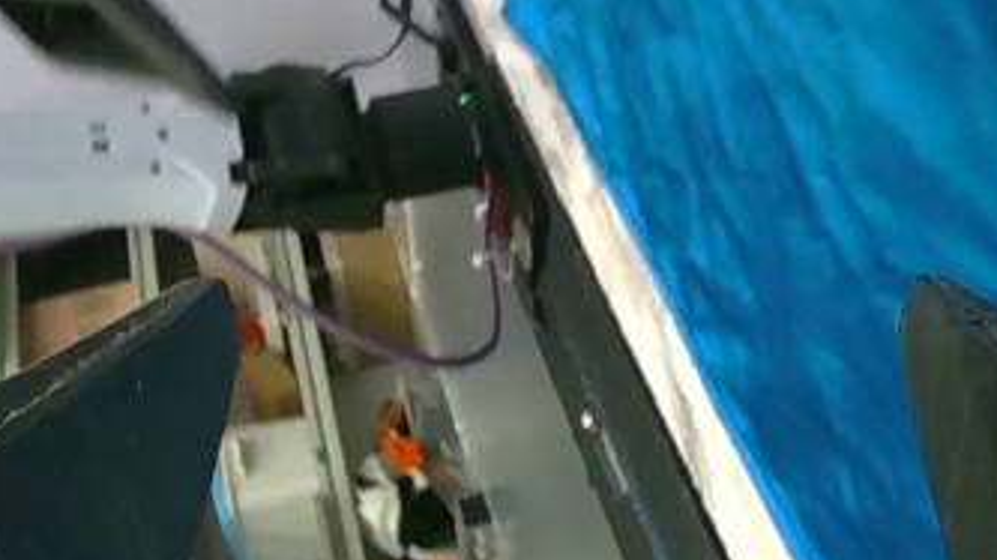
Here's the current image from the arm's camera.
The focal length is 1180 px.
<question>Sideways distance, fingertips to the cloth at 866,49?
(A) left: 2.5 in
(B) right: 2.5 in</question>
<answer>(B) right: 2.5 in</answer>
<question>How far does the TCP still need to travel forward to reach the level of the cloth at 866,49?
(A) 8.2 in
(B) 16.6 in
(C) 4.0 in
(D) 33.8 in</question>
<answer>(C) 4.0 in</answer>
